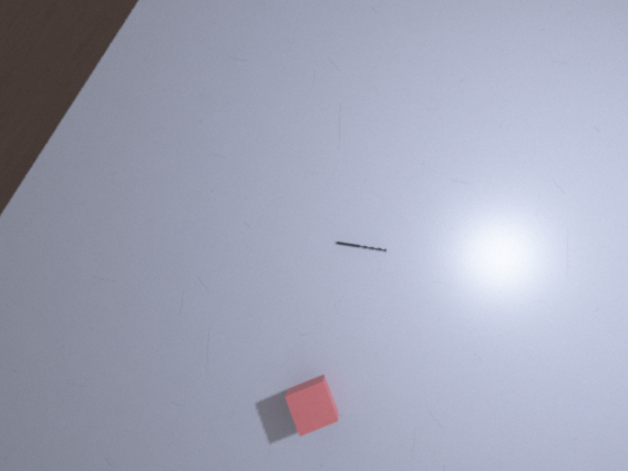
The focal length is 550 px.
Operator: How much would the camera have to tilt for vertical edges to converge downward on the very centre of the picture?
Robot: Approx. 5°.
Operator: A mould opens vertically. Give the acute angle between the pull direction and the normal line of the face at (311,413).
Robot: Approx. 0°.
